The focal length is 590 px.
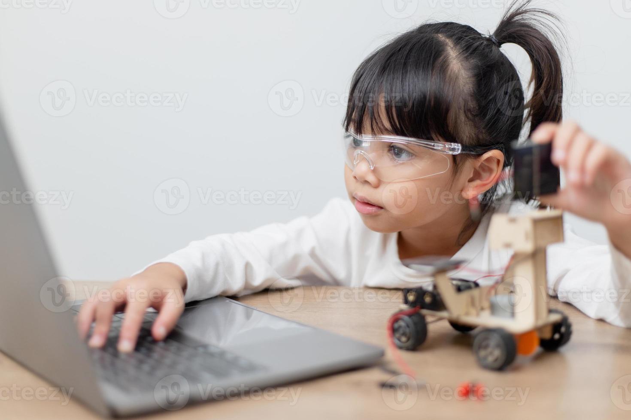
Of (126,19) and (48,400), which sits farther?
(126,19)

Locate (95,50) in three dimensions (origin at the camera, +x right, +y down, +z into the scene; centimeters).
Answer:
(-75, -55, 201)

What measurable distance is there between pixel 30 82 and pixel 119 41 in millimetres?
382

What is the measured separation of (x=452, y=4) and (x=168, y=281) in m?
1.24

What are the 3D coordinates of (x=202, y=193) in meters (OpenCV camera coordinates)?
(-0.39, -0.06, 2.03)

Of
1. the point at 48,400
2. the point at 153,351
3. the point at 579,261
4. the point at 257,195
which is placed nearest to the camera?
the point at 48,400

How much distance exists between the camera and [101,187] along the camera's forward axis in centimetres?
209

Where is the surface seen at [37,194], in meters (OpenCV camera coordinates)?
(-1.02, -0.06, 2.14)

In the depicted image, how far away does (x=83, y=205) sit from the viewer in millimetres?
2119

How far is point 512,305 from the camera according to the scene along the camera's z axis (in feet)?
2.26

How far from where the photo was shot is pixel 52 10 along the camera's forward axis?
6.64ft

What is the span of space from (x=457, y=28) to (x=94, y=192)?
4.73ft

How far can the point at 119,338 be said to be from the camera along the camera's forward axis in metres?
0.70

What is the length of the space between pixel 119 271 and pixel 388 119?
1.43 meters

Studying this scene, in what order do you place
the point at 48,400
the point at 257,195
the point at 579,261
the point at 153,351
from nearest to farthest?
the point at 48,400 < the point at 153,351 < the point at 579,261 < the point at 257,195

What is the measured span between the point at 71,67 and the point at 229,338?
65.2 inches

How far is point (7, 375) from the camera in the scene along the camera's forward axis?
0.64 metres

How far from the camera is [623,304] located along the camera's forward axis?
81 cm

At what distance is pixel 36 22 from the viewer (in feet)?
6.74

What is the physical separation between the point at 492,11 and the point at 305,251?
3.06 feet

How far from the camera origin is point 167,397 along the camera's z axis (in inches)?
20.8

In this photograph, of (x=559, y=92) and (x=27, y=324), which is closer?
(x=27, y=324)

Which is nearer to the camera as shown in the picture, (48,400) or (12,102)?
(48,400)
